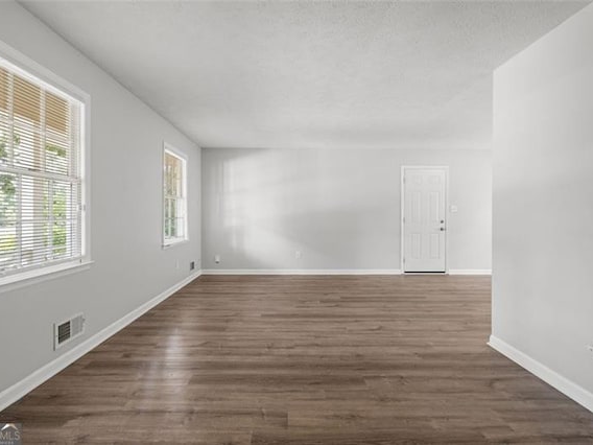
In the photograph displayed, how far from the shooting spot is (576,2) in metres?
1.97

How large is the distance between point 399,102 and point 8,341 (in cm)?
408

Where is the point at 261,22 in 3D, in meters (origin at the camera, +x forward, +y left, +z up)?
(2.12, 0.24, 1.35)

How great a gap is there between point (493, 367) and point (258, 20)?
3.06 m

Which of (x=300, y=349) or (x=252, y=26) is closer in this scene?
(x=252, y=26)

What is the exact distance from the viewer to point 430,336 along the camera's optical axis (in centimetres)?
305

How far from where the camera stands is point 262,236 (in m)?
6.32

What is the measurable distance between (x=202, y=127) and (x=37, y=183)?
2.90 m

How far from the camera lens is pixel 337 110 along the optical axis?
155 inches

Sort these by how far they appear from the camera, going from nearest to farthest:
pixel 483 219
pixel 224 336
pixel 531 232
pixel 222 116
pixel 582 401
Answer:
pixel 582 401, pixel 531 232, pixel 224 336, pixel 222 116, pixel 483 219

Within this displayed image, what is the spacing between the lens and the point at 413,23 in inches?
85.3

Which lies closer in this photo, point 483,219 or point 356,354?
point 356,354

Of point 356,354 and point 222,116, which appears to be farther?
point 222,116

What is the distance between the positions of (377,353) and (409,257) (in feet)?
13.2

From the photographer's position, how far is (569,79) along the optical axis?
6.77 ft

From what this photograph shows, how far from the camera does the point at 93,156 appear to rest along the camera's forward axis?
271cm

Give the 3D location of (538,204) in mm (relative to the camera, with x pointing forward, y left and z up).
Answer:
(2322, -1760, 133)

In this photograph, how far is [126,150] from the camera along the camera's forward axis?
129 inches

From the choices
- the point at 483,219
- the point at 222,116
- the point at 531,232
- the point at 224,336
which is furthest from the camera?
the point at 483,219

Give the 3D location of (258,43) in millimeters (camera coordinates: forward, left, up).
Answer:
(2368, 289, 1355)

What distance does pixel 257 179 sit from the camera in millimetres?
6290

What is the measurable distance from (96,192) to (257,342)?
198cm

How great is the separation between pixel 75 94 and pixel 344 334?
10.3 ft
